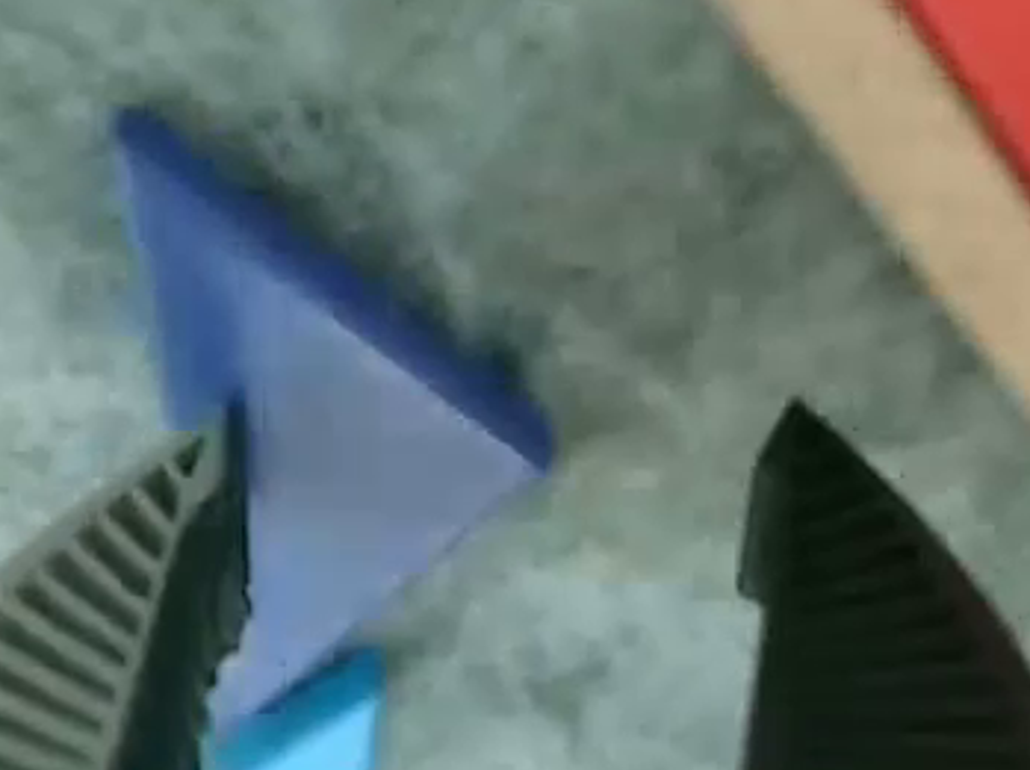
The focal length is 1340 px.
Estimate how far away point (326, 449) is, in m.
0.118
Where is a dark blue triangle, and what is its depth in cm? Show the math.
Position in the image: (391, 438)
Opposite edges: (172, 419), (489, 365)
Span in the image = √((489 − 172)² + (419 − 365)²) = 322 px
True span ≈ 2.9 cm
Depth = focal length × true span / span in the image = 1340 × 2.9 / 322 = 12.1 cm
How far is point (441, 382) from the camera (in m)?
0.115
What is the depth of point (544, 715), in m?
0.149
